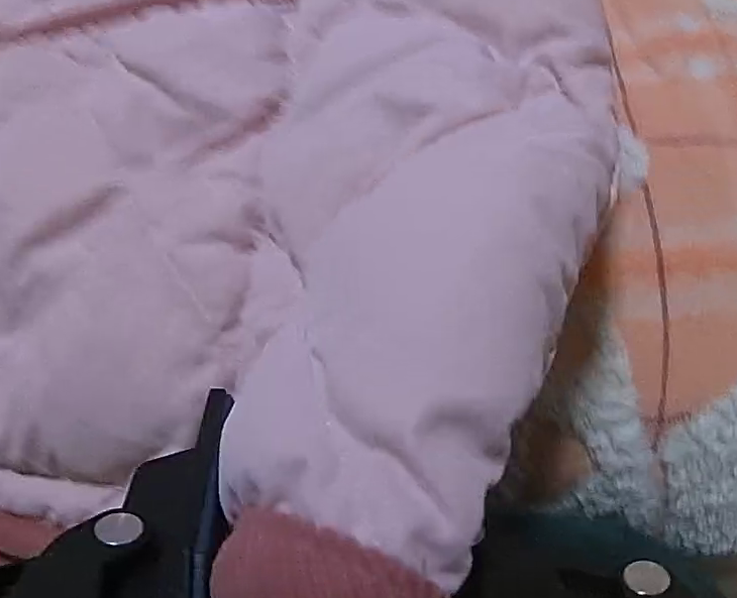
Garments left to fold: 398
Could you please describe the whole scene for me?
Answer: A padded pink garment with a darker, ribbed cuff fills most of the view. Black gripper parts with round silver fasteners reach in from the bottom edge. Orange and white fabric, partly fluffy, lies underneath on the right.
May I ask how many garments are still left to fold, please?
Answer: There are 398 garments left to fold.
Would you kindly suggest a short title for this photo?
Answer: Gripper at a garment's sleeve
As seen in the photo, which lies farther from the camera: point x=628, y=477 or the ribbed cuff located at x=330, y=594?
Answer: Point x=628, y=477
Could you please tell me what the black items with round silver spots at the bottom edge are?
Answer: They appear to be the parts of a gripper.
